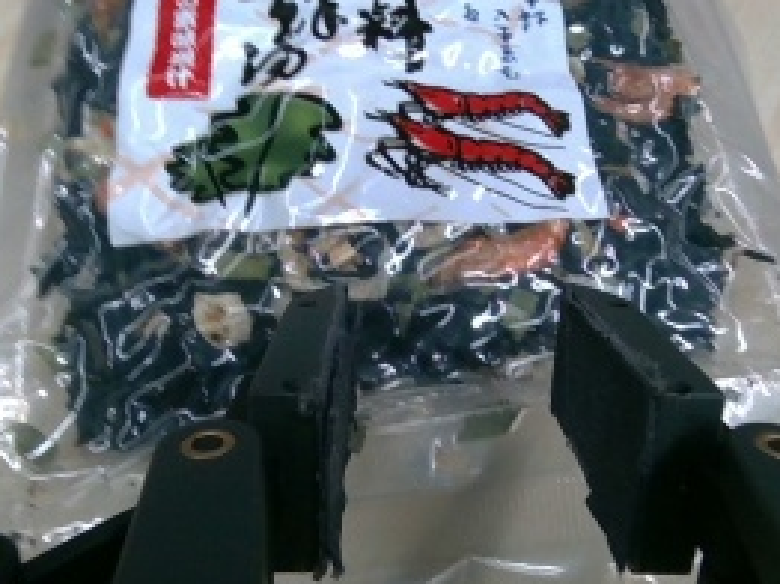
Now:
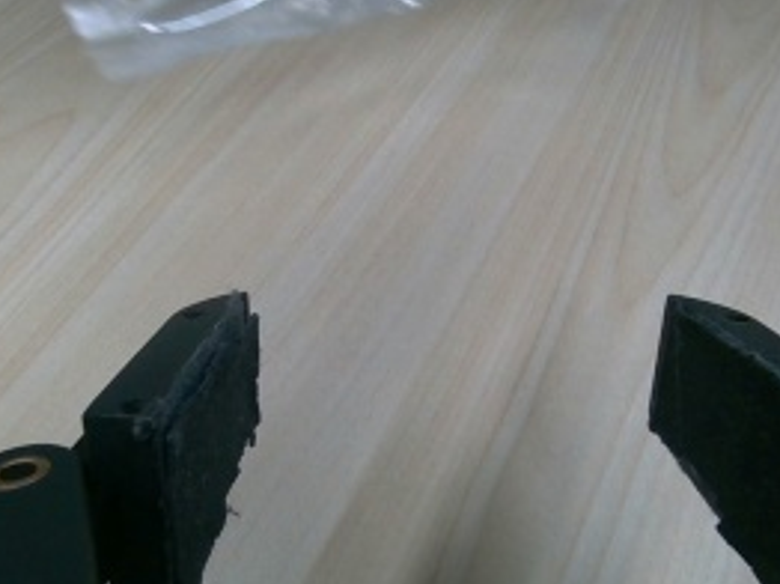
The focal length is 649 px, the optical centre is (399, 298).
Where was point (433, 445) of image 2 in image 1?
out of view
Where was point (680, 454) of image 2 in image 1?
on the gripper
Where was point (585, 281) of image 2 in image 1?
hidden
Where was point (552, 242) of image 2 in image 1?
hidden
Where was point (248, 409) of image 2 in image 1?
on the gripper
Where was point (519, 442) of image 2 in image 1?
out of view
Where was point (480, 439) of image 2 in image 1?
out of view
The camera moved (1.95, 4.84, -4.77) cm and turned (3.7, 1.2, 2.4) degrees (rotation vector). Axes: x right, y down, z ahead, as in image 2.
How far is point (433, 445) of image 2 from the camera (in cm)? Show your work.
Match in image 1: out of view, so can't triangulate
Depth by eye ≈ 14.5 cm
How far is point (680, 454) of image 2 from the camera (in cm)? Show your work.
Match in image 1: it moves with the camera, so can't triangulate
Depth by eye ≈ 9.4 cm
